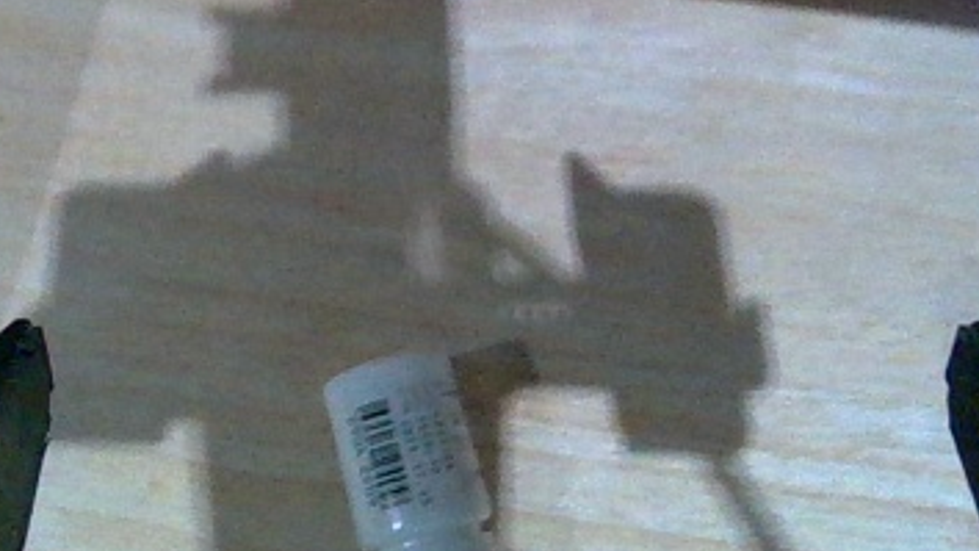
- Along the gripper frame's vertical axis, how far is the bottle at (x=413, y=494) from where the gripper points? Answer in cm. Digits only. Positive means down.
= 11.5
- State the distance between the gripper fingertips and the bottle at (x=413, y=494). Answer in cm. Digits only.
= 14.3
